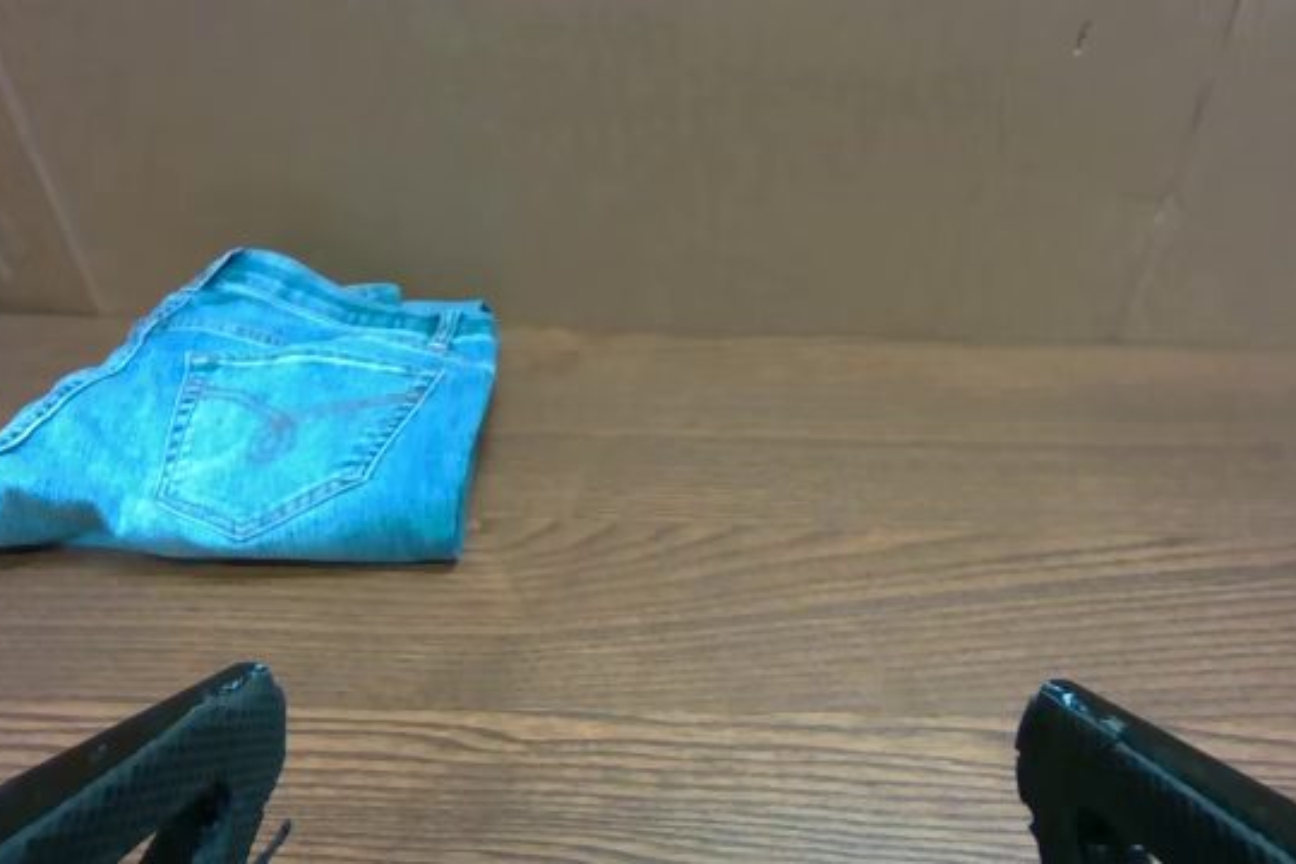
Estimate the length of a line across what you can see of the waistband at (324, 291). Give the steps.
Actual size ≈ 19.4 cm
Endpoints: (212, 265), (492, 331)
Size in pixels = √((492 − 212)² + (331 − 265)²) = 288 px
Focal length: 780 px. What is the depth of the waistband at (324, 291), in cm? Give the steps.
Distance = focal length × actual size / size in pixels = 780 × 19.4 / 288 = 52.5 cm
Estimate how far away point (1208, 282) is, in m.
0.603
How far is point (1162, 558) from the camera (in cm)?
39.1
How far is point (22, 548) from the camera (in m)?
0.376
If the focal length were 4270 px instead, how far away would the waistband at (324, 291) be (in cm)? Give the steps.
Distance = focal length × actual size / size in pixels = 4270 × 19.4 / 288 = 287.6 cm
